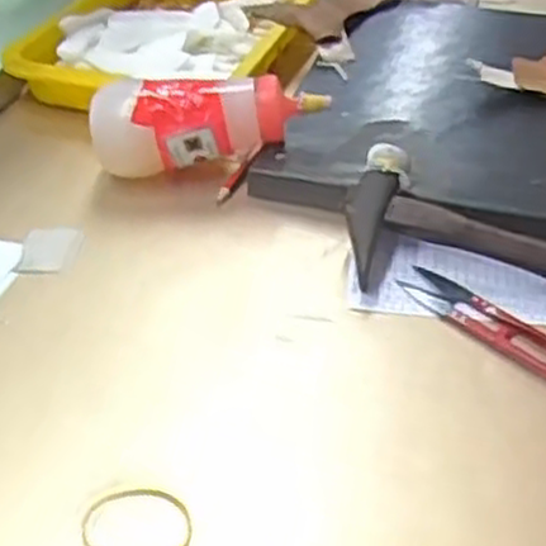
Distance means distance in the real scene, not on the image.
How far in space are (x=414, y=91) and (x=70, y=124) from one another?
25.7 cm

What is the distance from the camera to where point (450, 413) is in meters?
0.493

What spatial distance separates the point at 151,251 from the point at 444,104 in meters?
0.234

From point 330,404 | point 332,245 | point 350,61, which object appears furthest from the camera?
point 350,61

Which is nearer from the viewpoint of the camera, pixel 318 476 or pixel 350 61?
pixel 318 476

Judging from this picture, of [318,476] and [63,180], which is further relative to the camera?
[63,180]

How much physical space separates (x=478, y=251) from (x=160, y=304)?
7.47 inches

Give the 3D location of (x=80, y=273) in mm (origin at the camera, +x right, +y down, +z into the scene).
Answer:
(-115, -1, 577)

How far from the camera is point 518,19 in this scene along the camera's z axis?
80.0cm

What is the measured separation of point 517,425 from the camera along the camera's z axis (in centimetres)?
48.5

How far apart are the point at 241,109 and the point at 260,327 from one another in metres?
0.163

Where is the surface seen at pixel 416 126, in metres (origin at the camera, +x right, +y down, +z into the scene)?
(0.100, -0.103, 0.657)

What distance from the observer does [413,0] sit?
81.7cm

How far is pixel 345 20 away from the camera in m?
0.757

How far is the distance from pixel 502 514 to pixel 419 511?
3.7cm

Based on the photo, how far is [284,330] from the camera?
543 mm

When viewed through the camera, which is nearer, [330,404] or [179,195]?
[330,404]

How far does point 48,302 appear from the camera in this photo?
1.845 feet

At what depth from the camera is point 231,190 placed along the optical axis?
2.071 ft

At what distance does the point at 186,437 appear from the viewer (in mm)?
486

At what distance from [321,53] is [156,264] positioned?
241 millimetres

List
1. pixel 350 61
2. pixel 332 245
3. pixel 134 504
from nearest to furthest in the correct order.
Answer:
pixel 134 504, pixel 332 245, pixel 350 61

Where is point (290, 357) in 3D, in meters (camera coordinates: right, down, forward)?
(0.010, 0.045, 0.527)
